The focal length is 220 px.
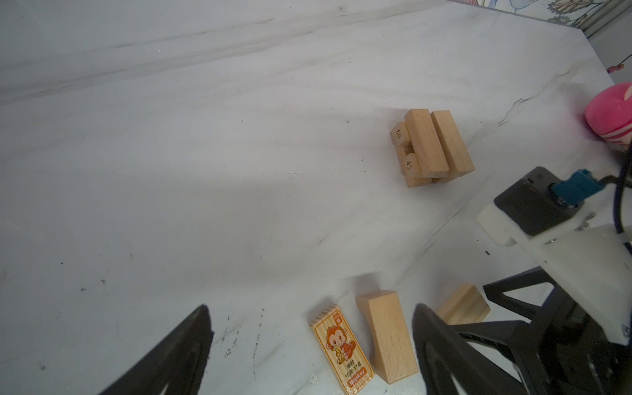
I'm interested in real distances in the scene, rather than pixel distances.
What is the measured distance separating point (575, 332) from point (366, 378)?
14.0 cm

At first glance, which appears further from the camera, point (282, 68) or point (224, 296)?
point (282, 68)

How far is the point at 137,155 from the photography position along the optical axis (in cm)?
21.9

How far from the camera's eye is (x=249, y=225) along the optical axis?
0.219m

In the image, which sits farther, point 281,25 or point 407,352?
point 281,25

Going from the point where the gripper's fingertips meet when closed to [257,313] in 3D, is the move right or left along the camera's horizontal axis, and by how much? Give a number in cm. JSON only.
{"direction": "left", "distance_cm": 4.8}

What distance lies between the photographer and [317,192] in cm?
24.6

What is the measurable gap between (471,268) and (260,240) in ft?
0.788

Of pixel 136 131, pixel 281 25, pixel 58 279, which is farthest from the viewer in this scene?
pixel 281 25

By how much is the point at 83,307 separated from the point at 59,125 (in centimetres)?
16.3

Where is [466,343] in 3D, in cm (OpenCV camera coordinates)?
(4.9, 4.6, 7.1)

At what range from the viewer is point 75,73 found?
0.232 meters

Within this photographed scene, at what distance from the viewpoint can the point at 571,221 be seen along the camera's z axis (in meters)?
0.128

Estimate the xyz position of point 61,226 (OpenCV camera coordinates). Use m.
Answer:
(-0.214, 0.028, 0.187)

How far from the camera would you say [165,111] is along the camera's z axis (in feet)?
0.784

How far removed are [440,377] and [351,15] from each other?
428mm

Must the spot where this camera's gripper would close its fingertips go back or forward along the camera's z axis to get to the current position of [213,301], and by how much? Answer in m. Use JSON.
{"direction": "forward", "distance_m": 0.099}

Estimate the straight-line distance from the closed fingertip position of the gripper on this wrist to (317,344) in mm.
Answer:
130

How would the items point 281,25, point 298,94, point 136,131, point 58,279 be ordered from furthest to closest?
point 281,25 → point 298,94 → point 136,131 → point 58,279

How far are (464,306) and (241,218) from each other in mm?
241

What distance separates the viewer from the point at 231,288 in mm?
199

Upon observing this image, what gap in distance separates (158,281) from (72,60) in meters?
0.243

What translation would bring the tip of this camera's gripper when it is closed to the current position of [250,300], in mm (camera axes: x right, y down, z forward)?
(-55, 40, 105)

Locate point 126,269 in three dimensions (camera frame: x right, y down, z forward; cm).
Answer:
(-15.8, 6.1, 18.7)

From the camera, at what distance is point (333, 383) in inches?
7.54

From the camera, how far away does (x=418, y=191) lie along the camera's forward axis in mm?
274
